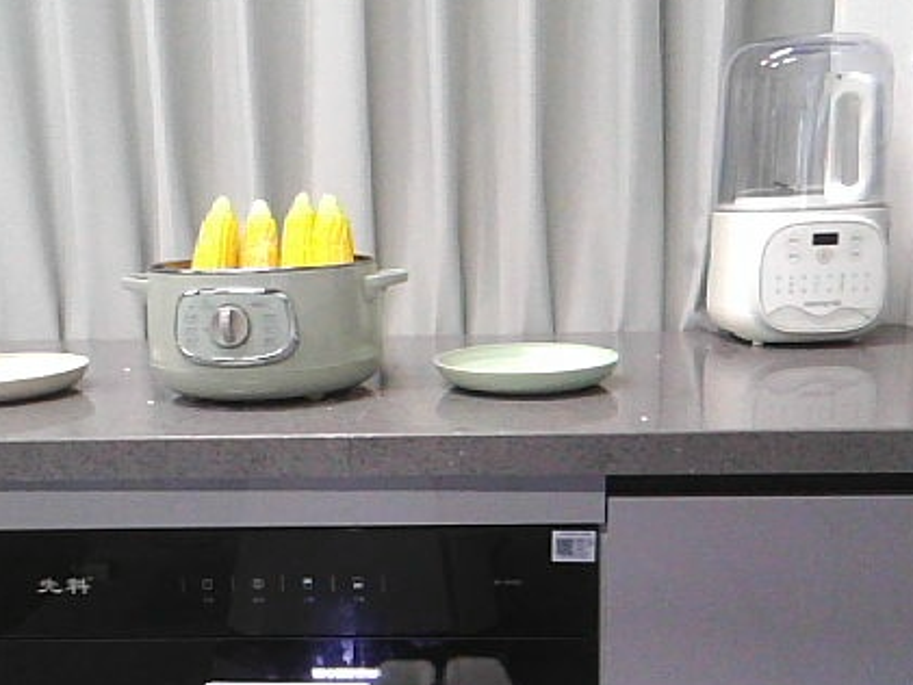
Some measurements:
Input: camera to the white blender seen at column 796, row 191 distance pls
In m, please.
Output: Somewhere near 1.348 m.
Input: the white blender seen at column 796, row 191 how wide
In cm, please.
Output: I'd put it at 22.5 cm.
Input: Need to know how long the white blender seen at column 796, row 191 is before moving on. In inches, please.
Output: Probably 14.1 in.
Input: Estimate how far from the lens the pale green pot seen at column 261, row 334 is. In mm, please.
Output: Depth: 1019 mm.
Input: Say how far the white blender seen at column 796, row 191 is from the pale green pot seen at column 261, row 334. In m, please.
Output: I get 0.728 m.
